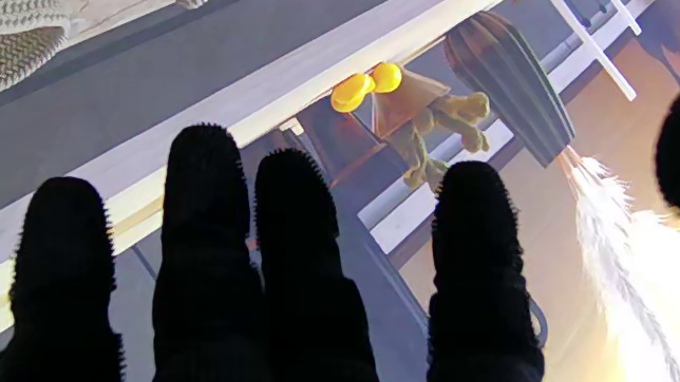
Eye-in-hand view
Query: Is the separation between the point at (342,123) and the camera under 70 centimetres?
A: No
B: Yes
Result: B
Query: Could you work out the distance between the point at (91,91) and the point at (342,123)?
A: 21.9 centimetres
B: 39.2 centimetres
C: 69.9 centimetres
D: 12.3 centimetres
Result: A
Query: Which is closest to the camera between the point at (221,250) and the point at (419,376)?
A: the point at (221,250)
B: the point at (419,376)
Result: A
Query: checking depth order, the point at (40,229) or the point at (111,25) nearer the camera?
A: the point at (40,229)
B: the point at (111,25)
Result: A
